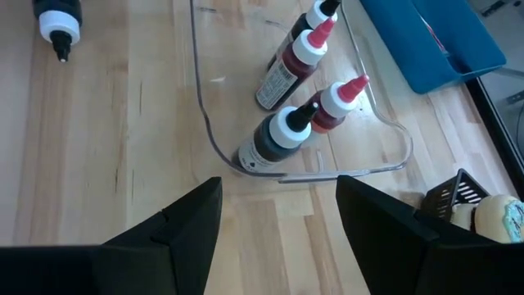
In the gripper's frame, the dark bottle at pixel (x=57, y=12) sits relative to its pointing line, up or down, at 8.3 centimeters up.
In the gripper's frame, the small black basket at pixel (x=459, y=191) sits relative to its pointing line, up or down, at 10.5 centimeters down.
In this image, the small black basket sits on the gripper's right.
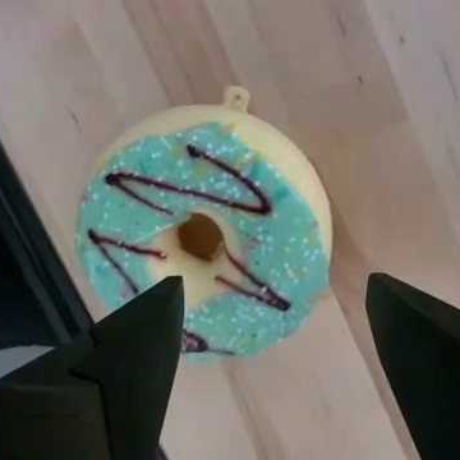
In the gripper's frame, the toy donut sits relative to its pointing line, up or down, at 2.0 centimeters up.
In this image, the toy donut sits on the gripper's left.
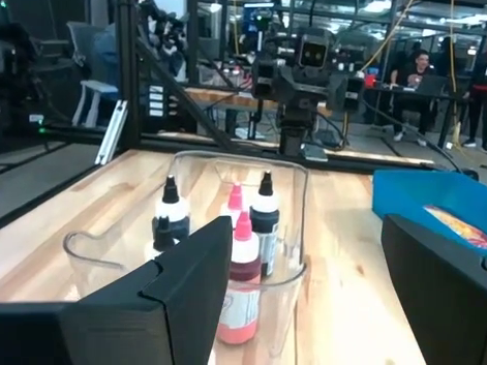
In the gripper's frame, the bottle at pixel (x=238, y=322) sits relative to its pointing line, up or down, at 15.6 centimeters down.
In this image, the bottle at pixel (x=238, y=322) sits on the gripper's left.
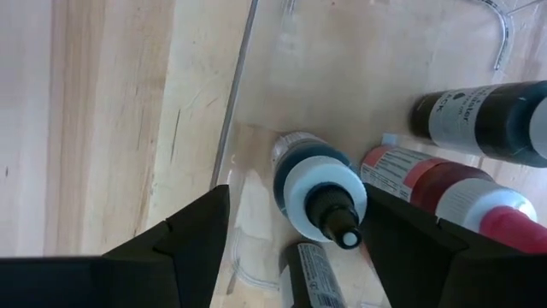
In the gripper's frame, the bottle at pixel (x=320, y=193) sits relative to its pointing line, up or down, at 1.4 centimeters up.
